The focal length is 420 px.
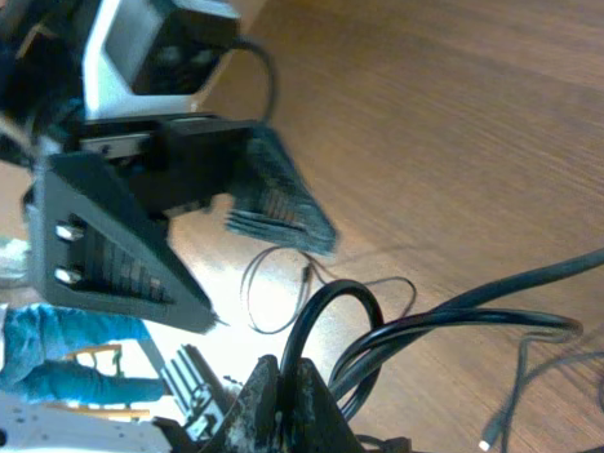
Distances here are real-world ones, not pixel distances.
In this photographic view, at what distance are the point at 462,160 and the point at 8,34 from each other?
464mm

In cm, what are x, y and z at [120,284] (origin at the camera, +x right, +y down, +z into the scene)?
(-7.2, 2.3, 16.4)

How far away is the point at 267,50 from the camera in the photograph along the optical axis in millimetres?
794

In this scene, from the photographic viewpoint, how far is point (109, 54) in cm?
16.8

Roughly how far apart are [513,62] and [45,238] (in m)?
0.545

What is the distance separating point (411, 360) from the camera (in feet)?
1.587

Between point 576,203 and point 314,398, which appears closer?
point 314,398

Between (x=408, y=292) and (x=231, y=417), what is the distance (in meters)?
0.465

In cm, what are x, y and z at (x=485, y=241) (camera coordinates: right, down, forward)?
(20.5, 1.7, 47.3)

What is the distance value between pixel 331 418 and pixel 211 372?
2.082 ft

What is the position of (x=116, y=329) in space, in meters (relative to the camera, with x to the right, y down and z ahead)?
(-0.620, 0.345, 1.380)

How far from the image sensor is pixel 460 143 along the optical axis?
522mm

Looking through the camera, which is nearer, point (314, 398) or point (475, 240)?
point (314, 398)

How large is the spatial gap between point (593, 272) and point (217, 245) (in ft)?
1.738

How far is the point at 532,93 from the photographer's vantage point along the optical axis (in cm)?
49.0

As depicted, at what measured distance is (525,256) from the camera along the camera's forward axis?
0.446 metres

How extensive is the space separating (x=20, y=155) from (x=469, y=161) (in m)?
0.458

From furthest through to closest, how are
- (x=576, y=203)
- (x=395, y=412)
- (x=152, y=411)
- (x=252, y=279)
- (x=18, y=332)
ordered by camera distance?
(x=152, y=411) > (x=18, y=332) > (x=252, y=279) > (x=395, y=412) > (x=576, y=203)

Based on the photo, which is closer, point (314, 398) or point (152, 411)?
point (314, 398)

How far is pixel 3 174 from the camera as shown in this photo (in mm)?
705

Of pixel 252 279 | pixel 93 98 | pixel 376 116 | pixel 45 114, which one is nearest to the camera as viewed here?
pixel 93 98

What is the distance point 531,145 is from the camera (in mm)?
474

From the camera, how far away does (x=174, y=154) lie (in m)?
0.200
